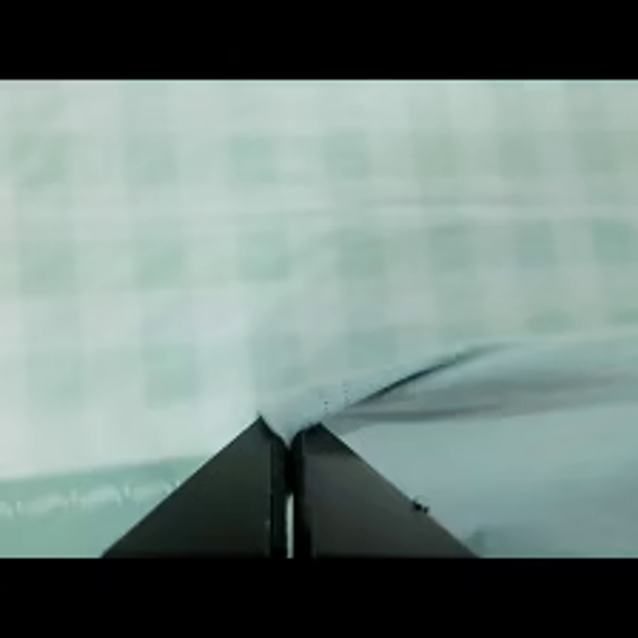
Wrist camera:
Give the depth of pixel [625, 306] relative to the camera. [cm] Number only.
59.0
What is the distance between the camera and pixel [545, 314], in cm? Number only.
57.1
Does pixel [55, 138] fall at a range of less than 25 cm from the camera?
no
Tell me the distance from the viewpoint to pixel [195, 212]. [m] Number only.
0.516
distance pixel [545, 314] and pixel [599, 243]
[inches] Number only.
3.4
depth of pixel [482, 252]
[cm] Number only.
56.7
